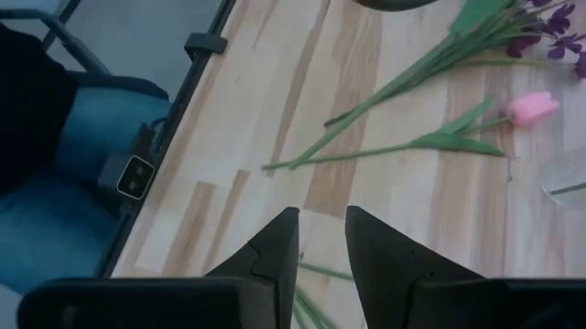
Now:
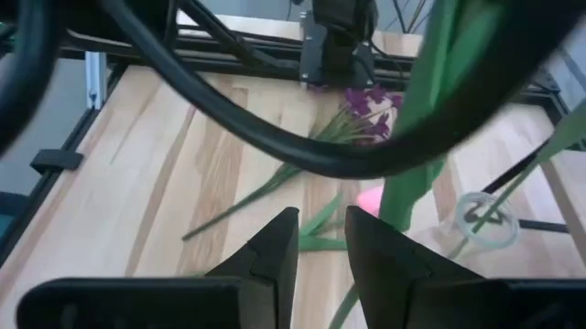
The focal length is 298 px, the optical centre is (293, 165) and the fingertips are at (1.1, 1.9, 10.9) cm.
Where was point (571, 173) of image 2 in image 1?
out of view
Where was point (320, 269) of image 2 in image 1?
[461, 172]
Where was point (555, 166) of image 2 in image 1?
out of view
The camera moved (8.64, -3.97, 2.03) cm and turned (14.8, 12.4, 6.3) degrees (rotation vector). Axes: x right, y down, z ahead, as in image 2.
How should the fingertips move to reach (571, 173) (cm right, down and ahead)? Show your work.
Match in image 1: out of view, so can't triangulate
Depth ≈ 24.5 cm
Right of the camera ≈ 23.2 cm
Down from the camera ≈ 0.6 cm
Offset = (right, down, depth) − fingertips = (23.2, 0.6, 24.5) − (1.1, 1.9, 10.9) = (22.1, -1.3, 13.6) cm
Between the fingers? no
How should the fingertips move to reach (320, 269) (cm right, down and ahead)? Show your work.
Match in image 1: (461, 172)
Lens distortion: small
With the camera's turn undone = (461, 172) rotated by (-14.8, -12.4, -6.3) degrees = (392, 233)
Shift in x = 392 − 320 = 72 px
Pixels from centre = 392 − 293 = 99 px
Depth = (focal length × move right − pixels from centre × move ahead) / shift = (298 × 8.64 − 99 × 2.03) / 72 = (2574.72 − 200.97) / 72 = 2373.75 / 72 = 33.0 cm
Right of the camera = (x − centre x) × depth / focal length = (320 − 293) × 33.0 / 298 = 3.0 cm
Down from the camera = (y − centre y) × depth / focal length = (269 − 165) × 33.0 / 298 = 11.5 cm
Offset = (right, down, depth) − fingertips = (3.0, 11.5, 33.0) − (1.1, 1.9, 10.9) = (1.9, 9.6, 22.1) cm
Between the fingers? no
